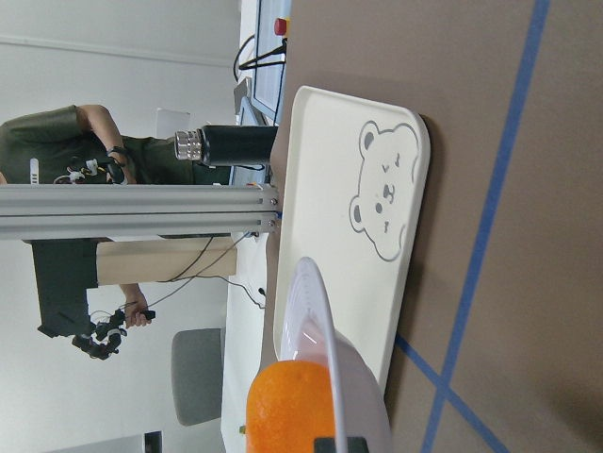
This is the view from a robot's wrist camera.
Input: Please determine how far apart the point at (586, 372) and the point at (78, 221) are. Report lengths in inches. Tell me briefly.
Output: Around 21.2 inches, point to point.
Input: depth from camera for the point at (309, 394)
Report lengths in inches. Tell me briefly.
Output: 7.7 inches, roughly.
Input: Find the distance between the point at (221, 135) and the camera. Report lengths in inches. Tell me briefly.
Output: 29.9 inches, roughly.
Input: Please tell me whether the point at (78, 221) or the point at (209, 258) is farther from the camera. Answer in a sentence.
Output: The farther one is the point at (209, 258).
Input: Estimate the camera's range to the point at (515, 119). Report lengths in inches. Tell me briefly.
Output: Roughly 9.9 inches from the viewpoint.
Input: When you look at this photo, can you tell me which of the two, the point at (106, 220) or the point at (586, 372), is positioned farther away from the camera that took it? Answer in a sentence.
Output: The point at (106, 220), it's more distant.
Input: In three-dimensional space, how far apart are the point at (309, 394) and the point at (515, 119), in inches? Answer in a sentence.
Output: I get 7.5 inches.
